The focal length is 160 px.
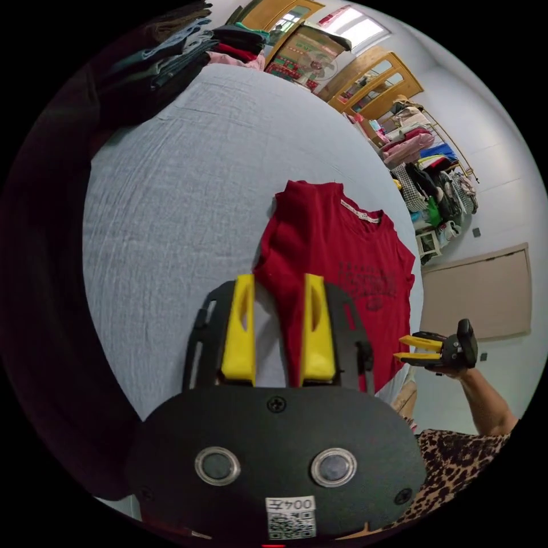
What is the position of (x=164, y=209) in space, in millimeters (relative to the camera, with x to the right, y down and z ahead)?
(-120, -76, 139)

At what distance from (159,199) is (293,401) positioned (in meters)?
0.207

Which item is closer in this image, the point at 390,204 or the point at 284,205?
the point at 284,205

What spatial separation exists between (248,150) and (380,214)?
0.340 meters

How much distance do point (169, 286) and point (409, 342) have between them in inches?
18.85

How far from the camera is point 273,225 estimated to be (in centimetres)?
19.4

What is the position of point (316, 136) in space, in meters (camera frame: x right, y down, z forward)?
(0.097, -0.347, 0.294)

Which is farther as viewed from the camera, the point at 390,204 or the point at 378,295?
the point at 390,204

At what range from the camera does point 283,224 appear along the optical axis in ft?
0.624

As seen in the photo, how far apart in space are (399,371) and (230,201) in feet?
1.848

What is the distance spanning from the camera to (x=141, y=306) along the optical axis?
0.120 metres

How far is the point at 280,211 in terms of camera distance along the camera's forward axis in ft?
0.647

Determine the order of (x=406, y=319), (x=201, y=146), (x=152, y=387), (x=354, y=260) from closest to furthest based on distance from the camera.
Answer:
1. (x=152, y=387)
2. (x=201, y=146)
3. (x=354, y=260)
4. (x=406, y=319)

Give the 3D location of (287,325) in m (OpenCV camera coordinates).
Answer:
(0.013, 0.052, 0.182)

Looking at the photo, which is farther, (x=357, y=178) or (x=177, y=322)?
(x=357, y=178)

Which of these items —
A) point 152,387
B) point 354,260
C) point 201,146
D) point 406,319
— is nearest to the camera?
point 152,387

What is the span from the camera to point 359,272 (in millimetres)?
265

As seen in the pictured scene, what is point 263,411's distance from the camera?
43 millimetres

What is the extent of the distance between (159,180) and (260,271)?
0.534 feet

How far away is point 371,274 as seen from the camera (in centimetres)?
28.5

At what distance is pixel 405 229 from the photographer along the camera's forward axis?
17.87 inches

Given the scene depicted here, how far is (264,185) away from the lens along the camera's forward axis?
0.661ft

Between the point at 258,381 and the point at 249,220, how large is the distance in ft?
0.614
